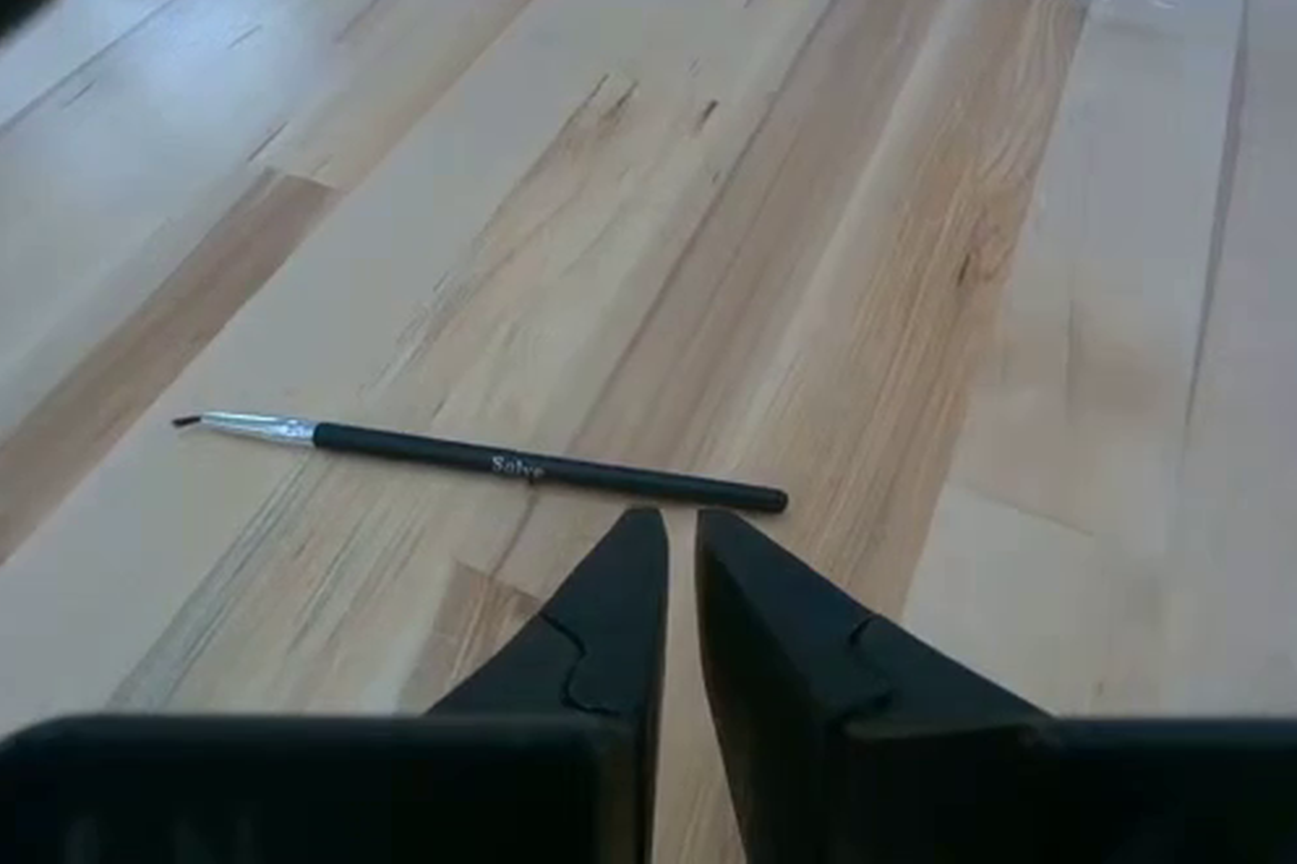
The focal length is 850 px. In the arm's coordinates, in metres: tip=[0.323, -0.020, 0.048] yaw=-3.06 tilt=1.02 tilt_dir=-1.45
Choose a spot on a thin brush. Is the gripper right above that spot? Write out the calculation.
Thin brush: pixel (497, 463)
Where the gripper would land: (687, 703)
Offset right in the picture: about -0.038 m
Offset up in the picture: about 0.052 m
Picture right, in the arm's axes = (cos(yaw), sin(yaw)) = (cos(-3.06), sin(-3.06)) = (-0.997, -0.082)
Picture up, in the arm's axes = (-sin(yaw), cos(yaw)) = (0.082, -0.997)
Move = offset right * picture right + offset up * picture up = -0.038 * (-0.997, -0.082) + 0.052 * (0.082, -0.997) = (0.042, -0.049) m
Target = tip + move = (0.323, -0.020) + (0.042, -0.049) = (0.365, -0.069) m
Length of the move = sqrt(0.042^2 + (-0.049)^2) = 0.065 m
Lined up (within 0.02 m)? 0.065 >= 0.02, so no
